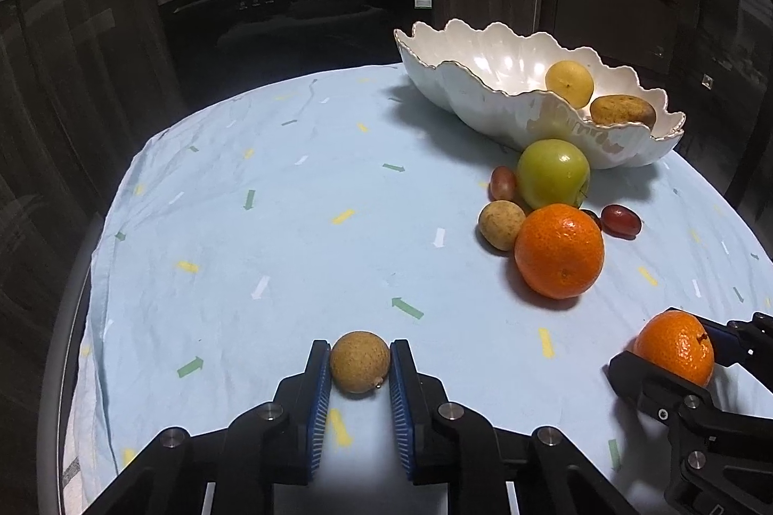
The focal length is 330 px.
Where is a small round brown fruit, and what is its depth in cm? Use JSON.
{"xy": [359, 363], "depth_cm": 10.7}
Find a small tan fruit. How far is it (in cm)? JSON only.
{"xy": [502, 225], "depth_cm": 15.4}
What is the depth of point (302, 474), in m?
0.06
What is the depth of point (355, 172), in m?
0.21
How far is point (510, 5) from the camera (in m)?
0.57
